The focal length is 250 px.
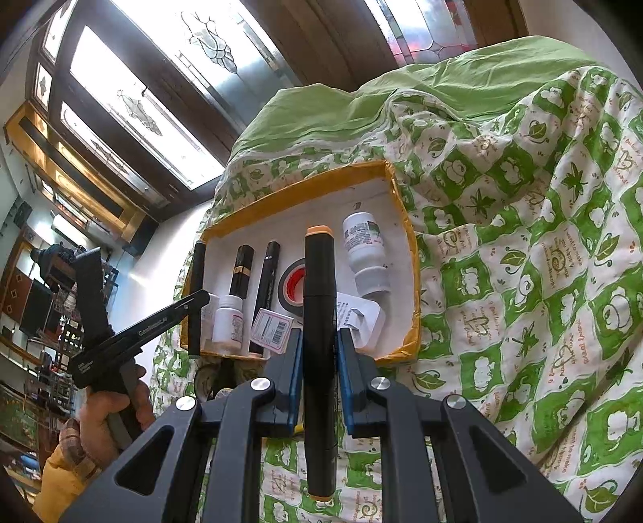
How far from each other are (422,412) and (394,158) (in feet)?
0.89

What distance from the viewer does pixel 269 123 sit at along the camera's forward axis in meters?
0.36

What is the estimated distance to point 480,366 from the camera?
0.471ft

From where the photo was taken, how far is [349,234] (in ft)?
0.74

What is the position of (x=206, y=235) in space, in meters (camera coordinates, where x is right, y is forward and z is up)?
(-0.178, 0.355, 0.055)

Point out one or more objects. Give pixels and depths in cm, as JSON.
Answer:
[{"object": "black marker", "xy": [320, 322], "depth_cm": 10.9}, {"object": "box", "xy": [306, 189], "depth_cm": 27.8}]

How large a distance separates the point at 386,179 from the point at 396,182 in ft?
0.12

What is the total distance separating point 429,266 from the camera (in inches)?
8.12

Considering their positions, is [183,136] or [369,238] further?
[183,136]

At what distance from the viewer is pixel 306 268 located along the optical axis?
12.0 centimetres

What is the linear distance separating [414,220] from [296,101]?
1.069ft

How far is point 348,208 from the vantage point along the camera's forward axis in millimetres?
278

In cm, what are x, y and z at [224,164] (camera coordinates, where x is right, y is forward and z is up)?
(-63.4, 143.0, 70.0)

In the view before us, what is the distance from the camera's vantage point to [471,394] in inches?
5.39

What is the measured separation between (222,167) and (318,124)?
4.541 feet

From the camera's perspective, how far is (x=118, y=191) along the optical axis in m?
1.93

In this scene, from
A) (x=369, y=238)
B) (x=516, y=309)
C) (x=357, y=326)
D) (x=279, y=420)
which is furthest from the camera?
(x=369, y=238)
